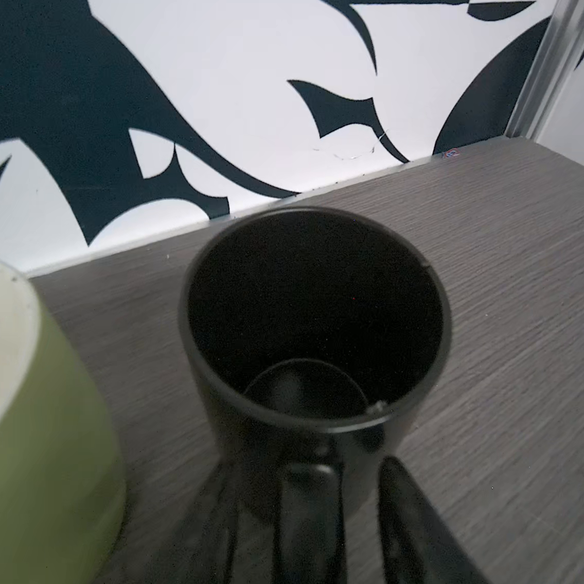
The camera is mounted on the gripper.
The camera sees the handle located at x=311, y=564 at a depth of 7 centimeters.
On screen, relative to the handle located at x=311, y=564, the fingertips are higher.
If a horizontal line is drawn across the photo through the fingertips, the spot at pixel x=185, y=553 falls below it.
